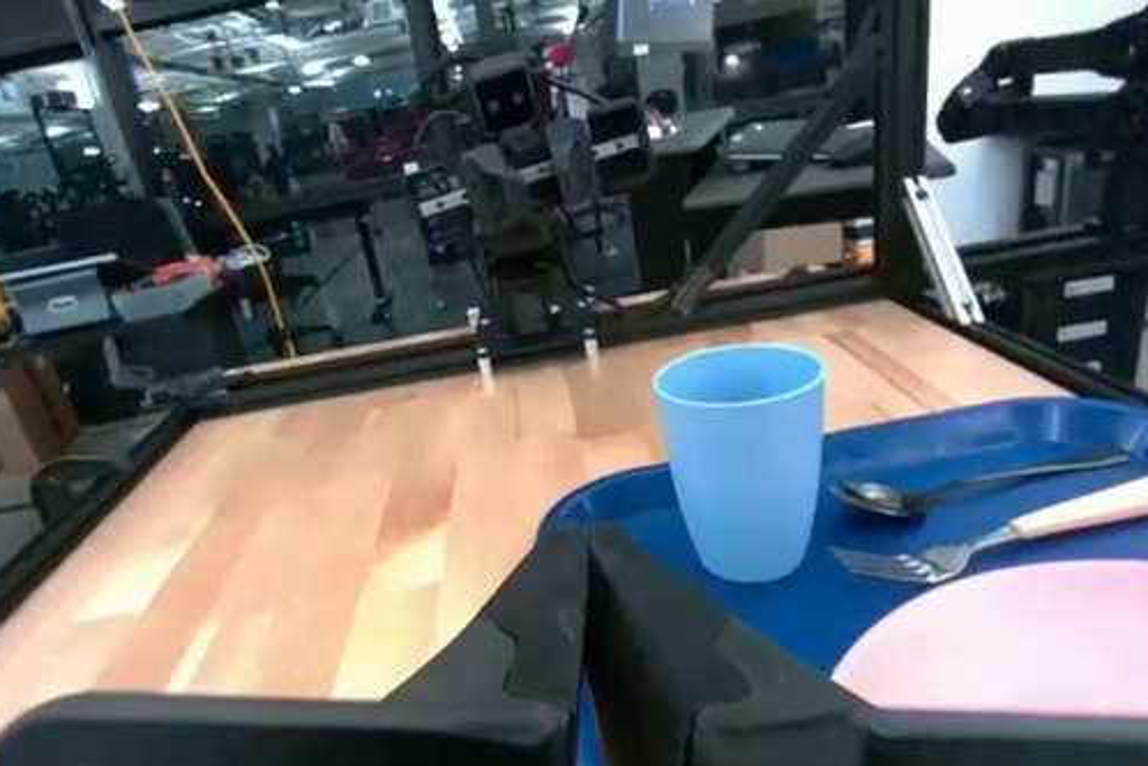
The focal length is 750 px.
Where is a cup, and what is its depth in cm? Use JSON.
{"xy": [724, 485], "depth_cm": 34.1}
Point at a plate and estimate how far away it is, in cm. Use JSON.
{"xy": [1093, 635], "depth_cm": 28.6}
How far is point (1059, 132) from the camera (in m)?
0.842
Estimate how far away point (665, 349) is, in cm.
73.8
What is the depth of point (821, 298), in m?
0.795
